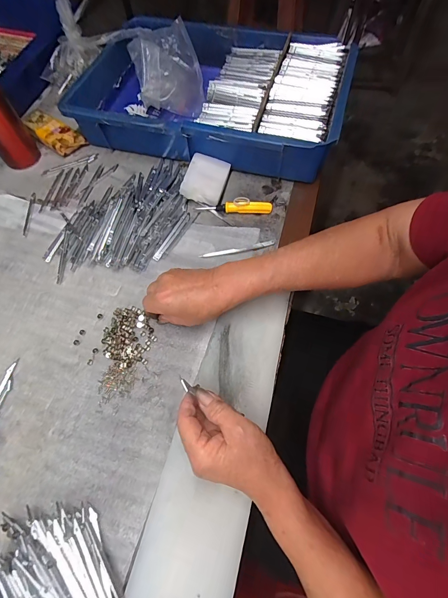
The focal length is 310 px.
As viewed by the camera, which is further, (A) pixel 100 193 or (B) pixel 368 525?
(A) pixel 100 193

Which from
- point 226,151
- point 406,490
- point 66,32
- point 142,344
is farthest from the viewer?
point 66,32

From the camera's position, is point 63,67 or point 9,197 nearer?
point 9,197

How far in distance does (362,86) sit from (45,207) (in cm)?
158.7

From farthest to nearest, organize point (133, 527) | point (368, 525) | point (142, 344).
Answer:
point (142, 344), point (133, 527), point (368, 525)

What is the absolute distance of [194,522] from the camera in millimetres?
290

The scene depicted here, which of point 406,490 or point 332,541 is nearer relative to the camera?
point 406,490

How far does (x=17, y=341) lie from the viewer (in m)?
0.38

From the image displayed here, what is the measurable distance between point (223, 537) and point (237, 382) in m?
0.14

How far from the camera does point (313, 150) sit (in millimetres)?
414

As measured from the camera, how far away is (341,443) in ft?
0.96

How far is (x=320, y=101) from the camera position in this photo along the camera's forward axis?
17.95 inches

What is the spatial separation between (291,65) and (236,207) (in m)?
0.26

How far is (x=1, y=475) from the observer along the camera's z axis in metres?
0.32

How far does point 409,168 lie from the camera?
1.29 metres

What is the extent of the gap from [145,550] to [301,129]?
1.748 ft

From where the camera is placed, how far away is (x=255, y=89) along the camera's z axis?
498 mm

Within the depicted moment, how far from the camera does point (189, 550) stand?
28.3 cm

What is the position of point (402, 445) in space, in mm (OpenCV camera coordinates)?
(125, 103, 216)

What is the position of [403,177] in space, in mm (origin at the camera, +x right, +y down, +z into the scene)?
(750, -505, 1280)

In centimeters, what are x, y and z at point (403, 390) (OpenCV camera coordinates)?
(13.5, 6.9, 23.1)

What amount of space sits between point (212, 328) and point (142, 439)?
0.14m

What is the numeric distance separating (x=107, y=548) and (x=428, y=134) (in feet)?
5.58
